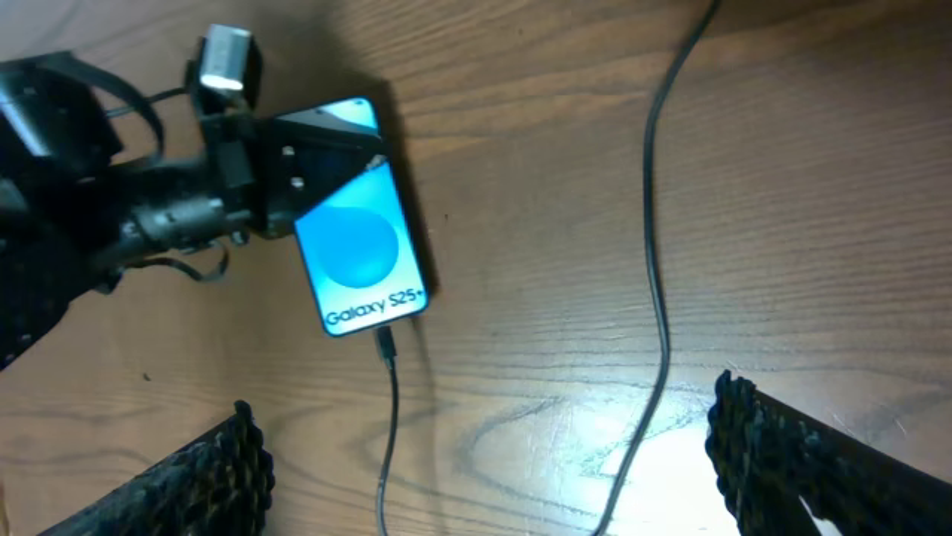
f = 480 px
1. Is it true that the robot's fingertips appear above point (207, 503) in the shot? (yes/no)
Yes
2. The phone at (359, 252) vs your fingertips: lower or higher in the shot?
Higher
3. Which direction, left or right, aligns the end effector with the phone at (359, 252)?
Left!
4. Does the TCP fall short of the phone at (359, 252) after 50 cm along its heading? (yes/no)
no
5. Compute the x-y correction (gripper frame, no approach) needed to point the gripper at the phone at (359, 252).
8.0 cm to the left, then 6.1 cm down
